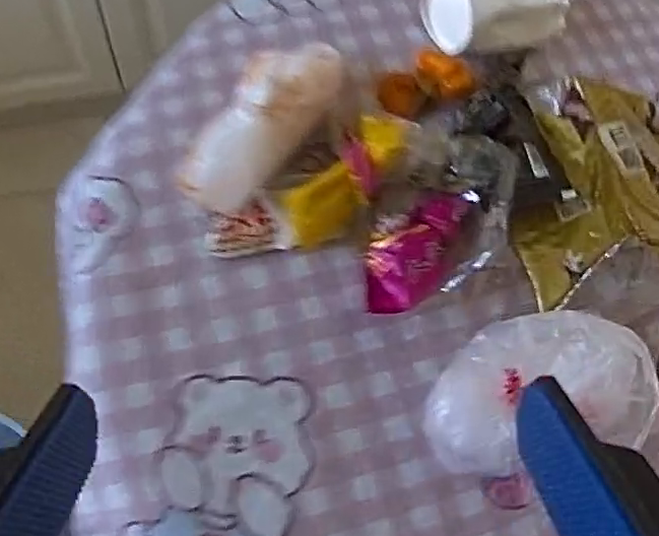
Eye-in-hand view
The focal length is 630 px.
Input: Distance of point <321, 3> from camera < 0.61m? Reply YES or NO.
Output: YES
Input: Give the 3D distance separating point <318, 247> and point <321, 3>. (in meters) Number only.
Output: 0.187
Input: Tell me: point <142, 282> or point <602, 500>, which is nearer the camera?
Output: point <602, 500>
